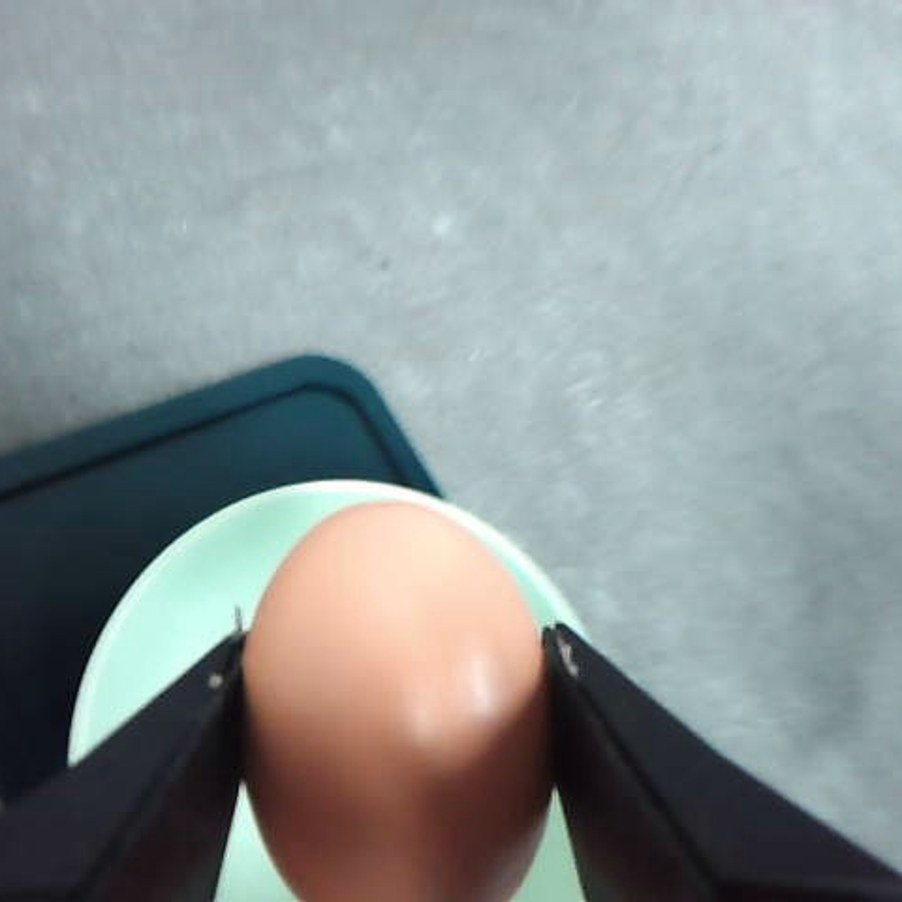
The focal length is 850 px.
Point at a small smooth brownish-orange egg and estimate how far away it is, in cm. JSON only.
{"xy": [395, 750], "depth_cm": 9.5}
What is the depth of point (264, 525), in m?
0.236
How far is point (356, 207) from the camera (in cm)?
37.5
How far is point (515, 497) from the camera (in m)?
0.331
